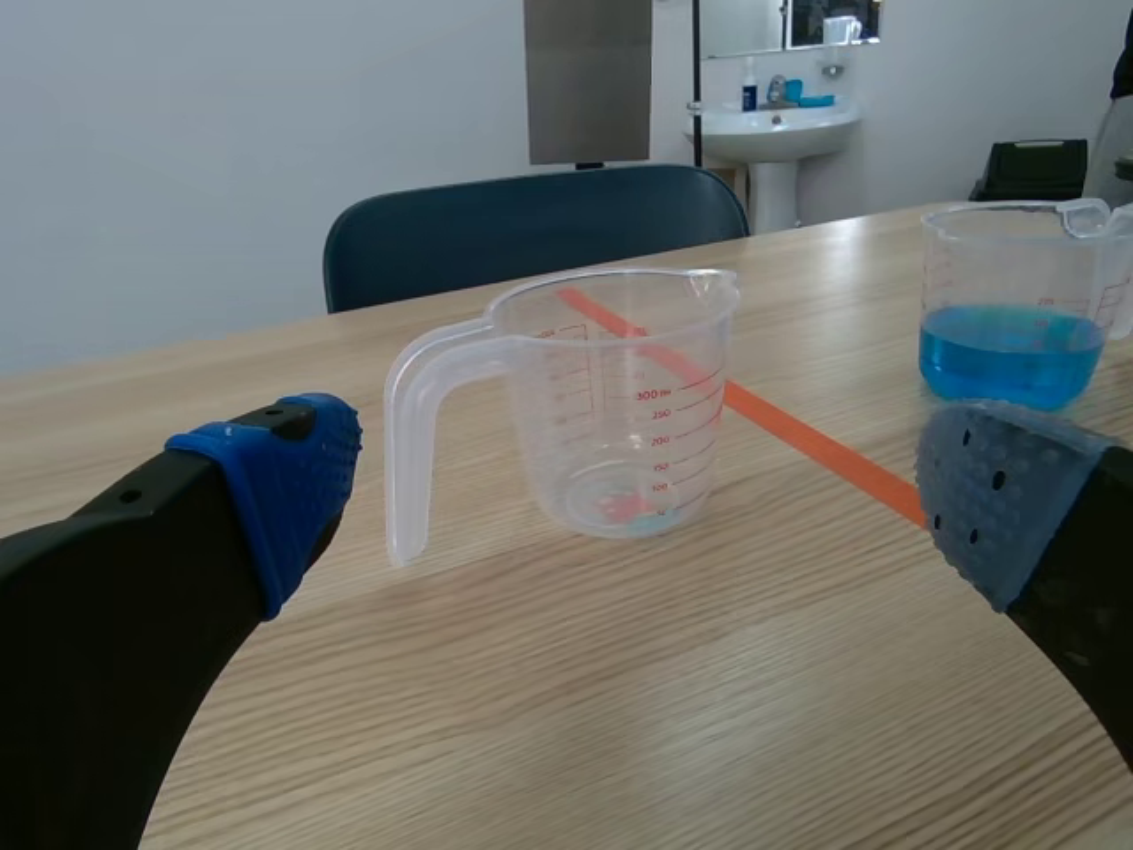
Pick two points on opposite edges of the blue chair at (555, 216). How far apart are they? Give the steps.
Physical size ≈ 42.9 cm
Opposite edges: (323, 260), (727, 185)
Size in pixels = √((727 - 323)² + (260 - 185)²) = 411 px
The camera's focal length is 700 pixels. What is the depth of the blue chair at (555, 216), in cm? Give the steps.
Distance = focal length × physical size / size in pixels = 700 × 42.9 / 411 = 73.1 cm
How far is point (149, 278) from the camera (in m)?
1.345
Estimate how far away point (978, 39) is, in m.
2.091
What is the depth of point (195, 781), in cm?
18.6
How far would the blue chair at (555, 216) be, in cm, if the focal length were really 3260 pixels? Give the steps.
Distance = focal length × physical size / size in pixels = 3260 × 42.9 / 411 = 340.3 cm
